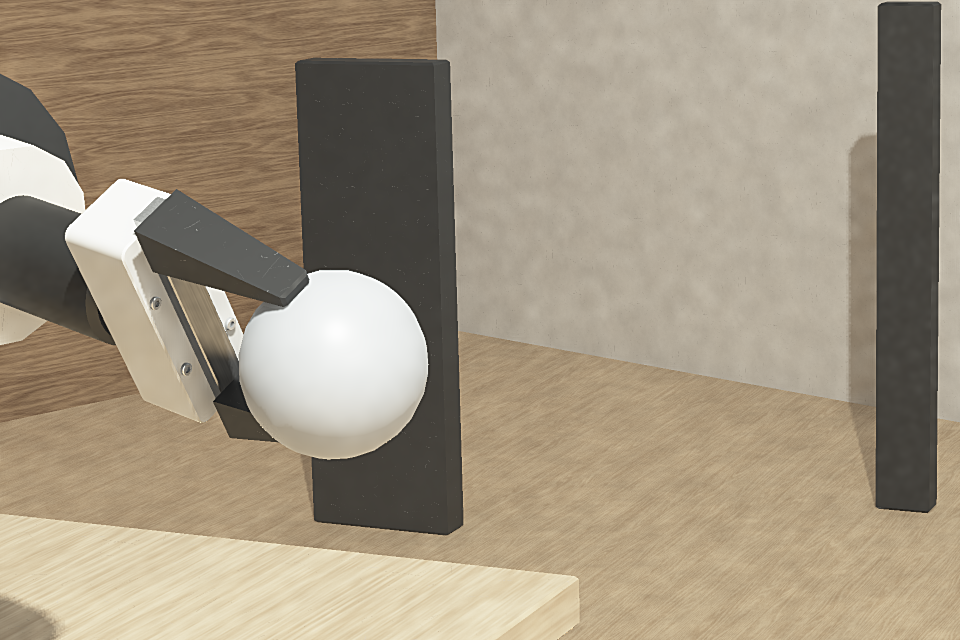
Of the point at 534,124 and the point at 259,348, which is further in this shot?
the point at 534,124

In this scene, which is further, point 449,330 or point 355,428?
point 449,330

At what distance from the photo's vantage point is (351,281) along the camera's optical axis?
2.791 feet

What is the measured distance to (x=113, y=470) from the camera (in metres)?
4.122

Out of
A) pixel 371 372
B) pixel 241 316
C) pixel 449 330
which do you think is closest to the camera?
pixel 371 372

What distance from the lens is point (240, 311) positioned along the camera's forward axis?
15.892ft

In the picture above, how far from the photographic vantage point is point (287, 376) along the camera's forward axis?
835 millimetres

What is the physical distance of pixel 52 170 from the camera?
3.188 ft

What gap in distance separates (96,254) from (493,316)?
424.4 centimetres

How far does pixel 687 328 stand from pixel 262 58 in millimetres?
983

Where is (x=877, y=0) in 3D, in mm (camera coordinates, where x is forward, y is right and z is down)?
(4281, 694, -558)

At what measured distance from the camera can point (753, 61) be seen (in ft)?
14.782

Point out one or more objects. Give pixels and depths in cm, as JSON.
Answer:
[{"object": "ball", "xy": [334, 366], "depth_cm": 83.2}]

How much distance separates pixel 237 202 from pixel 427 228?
1.278m

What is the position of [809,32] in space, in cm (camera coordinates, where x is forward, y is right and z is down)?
(440.1, 59.1, -51.6)

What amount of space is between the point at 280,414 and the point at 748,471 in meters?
3.209

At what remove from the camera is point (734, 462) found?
406.2 cm

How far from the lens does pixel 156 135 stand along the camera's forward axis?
4651mm
